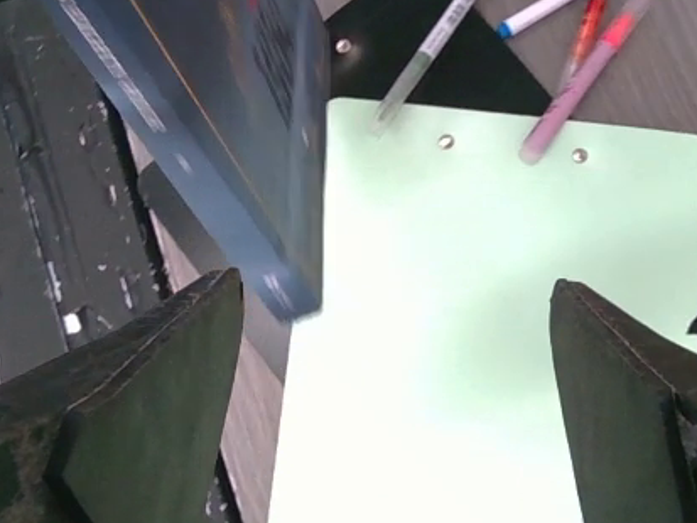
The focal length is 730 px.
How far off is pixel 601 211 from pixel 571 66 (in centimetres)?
8.3

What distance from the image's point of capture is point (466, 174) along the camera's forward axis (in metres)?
0.394

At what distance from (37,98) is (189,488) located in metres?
0.390

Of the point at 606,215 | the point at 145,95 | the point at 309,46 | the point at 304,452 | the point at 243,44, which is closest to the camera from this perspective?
the point at 145,95

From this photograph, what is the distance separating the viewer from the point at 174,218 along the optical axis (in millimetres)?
427

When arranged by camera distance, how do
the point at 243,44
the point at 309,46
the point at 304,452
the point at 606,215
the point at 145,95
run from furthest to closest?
the point at 304,452, the point at 606,215, the point at 309,46, the point at 243,44, the point at 145,95

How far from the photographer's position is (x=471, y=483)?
39.4 centimetres

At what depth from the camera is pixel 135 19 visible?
0.158 meters

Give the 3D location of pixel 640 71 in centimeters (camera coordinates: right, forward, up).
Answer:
(16.5, 39.2, 10.7)

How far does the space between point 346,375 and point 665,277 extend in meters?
0.180

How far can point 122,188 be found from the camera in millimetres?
440

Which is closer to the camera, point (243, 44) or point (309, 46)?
point (243, 44)

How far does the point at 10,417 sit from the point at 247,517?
1.176ft

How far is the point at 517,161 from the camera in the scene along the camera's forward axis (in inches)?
15.36

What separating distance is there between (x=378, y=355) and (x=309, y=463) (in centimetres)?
7.0

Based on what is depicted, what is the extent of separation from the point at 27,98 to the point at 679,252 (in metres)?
0.391

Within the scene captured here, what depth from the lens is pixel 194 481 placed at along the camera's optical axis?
0.413 ft

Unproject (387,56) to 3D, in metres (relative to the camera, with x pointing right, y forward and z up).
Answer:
(0.023, 0.409, 0.117)

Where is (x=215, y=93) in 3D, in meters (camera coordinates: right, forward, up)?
(-0.035, 0.193, 0.044)

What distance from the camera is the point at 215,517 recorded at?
42.0 cm

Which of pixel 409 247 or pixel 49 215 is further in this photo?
pixel 49 215

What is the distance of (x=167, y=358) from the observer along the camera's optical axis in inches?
4.28

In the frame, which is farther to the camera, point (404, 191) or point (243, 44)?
point (404, 191)
